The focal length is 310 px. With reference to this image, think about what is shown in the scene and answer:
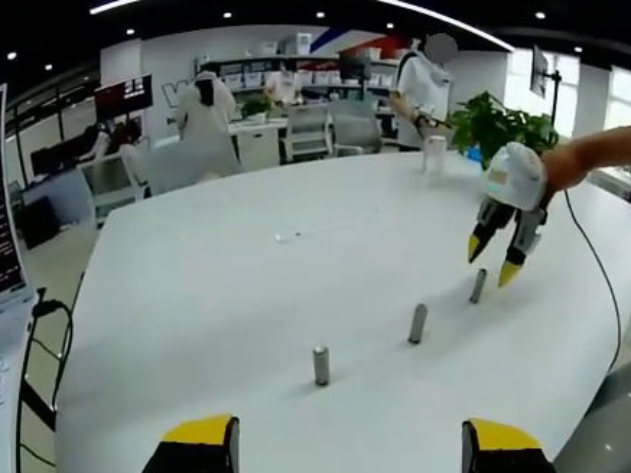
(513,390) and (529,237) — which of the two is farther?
(529,237)

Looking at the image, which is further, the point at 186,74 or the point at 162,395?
the point at 186,74

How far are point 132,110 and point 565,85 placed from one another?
6560mm

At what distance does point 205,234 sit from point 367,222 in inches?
14.54

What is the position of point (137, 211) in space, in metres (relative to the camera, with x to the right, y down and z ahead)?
(-0.589, -0.103, 0.891)

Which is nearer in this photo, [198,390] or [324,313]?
[198,390]

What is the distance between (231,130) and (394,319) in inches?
119.49

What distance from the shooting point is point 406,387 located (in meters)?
0.292

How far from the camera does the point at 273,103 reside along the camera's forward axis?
3814 millimetres

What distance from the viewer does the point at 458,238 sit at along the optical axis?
599mm

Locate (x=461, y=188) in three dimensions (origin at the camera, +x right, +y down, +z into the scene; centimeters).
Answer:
(48.0, -17.6, 93.4)

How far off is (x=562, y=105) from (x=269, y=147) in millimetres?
5102

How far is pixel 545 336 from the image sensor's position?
1.076 ft

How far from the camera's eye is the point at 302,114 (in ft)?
9.917

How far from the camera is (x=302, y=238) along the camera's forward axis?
620 mm

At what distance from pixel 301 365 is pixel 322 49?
254.07 inches

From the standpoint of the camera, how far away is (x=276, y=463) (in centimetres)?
22.2

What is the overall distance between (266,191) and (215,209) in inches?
6.98

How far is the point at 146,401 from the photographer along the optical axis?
284 millimetres

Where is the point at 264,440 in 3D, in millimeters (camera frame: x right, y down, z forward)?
(-56, 194, 246)

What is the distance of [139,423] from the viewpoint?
0.256 m
